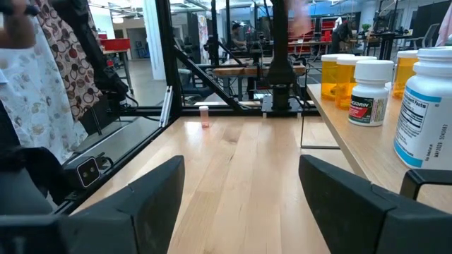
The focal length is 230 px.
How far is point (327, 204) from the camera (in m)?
0.085
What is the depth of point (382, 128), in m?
0.247
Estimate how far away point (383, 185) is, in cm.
15.5
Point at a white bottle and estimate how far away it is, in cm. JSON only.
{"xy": [372, 70], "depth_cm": 22.8}
